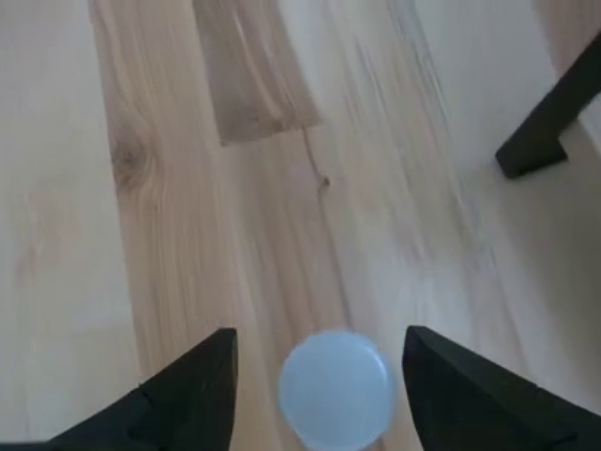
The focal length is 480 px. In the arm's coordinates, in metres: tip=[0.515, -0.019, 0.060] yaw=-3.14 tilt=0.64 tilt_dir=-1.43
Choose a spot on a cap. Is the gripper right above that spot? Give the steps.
Cap: at (338, 392)
Spot straight below the gripper: (322, 348)
Gap right in the image ≈ 0.003 m
Gap up in the image ≈ -0.010 m
Image right, in the arm's axes = (cos(yaw), sin(yaw)) = (cos(-3.14), sin(-3.14)) = (-1.000, -0.002)
Image up, in the arm's axes = (-sin(yaw), cos(yaw)) = (0.002, -1.000)
Move = gap right × image right + gap up × image up = 0.003 × (-1.000, -0.002) + (-0.010) × (0.002, -1.000) = (-0.003, 0.010) m
New position = tip + move = (0.515, -0.019) + (-0.003, 0.010) = (0.512, -0.009) m
Length of the move = √((-0.003)² + 0.010²) = 0.010 m
Lined up (within 0.02 m)? 0.010 < 0.02, so yes
